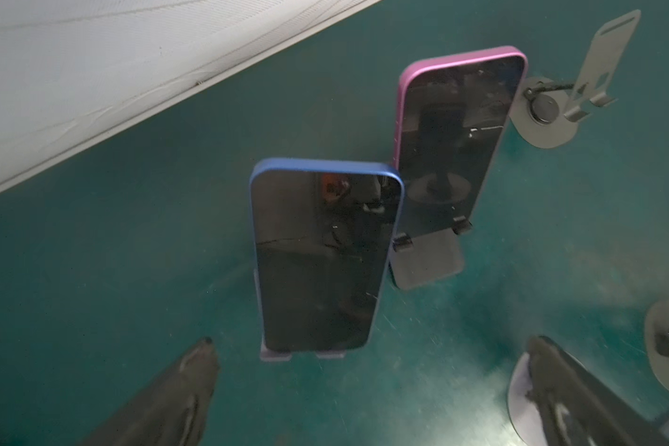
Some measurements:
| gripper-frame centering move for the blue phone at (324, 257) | left 2.4 centimeters, down 2.2 centimeters |
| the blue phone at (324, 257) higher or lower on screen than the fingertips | higher |
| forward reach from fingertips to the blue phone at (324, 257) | 7.2 centimeters |
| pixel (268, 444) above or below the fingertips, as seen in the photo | below |
